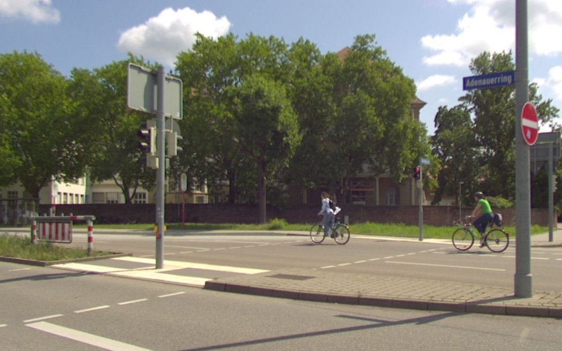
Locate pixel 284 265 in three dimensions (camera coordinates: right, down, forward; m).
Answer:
(0.11, 2.17, 12.88)

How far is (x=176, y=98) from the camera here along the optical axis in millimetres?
13034

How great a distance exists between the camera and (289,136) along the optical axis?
34319 millimetres

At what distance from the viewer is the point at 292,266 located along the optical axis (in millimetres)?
12549

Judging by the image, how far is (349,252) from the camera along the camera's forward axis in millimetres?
16318

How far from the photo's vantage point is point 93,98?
6264 cm

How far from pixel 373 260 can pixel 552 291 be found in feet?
21.4

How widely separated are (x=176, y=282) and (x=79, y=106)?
47.5m

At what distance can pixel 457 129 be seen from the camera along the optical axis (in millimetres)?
73038

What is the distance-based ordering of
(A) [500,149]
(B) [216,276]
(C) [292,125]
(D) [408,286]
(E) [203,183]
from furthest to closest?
(A) [500,149], (E) [203,183], (C) [292,125], (B) [216,276], (D) [408,286]

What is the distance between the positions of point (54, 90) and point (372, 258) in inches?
1990

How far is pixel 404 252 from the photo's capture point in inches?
644

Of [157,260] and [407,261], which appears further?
[157,260]

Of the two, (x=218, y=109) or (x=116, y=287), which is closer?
(x=116, y=287)

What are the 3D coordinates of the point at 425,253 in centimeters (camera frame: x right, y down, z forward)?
(438, 230, 1548)

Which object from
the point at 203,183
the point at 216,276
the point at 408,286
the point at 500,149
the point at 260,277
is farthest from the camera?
the point at 500,149

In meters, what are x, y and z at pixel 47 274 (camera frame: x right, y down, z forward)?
(-5.28, 2.19, 12.00)

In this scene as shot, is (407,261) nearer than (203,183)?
Yes

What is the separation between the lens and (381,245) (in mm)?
19452

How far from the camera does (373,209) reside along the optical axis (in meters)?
53.1

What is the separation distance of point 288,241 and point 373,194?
46.2 m

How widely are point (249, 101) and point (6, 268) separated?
24586 millimetres

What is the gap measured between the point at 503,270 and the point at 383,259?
3.61 metres
